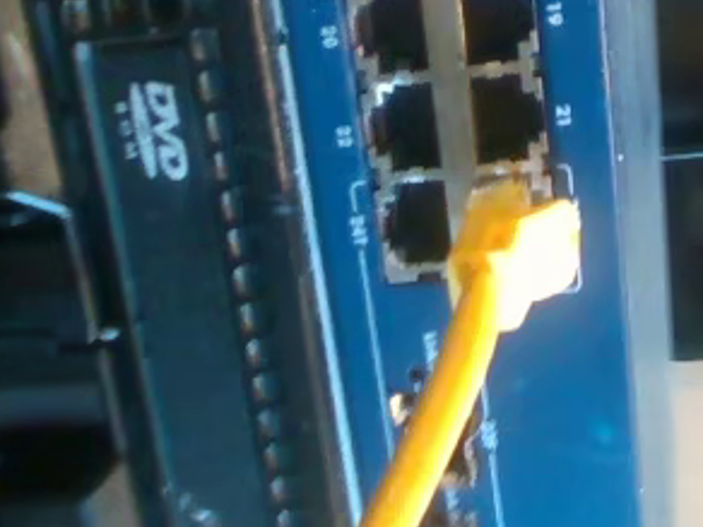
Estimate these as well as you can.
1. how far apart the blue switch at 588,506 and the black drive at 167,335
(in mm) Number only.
68
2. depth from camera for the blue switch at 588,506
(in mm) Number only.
220
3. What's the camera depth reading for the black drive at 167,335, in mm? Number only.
211
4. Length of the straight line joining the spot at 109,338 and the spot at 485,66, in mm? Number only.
66
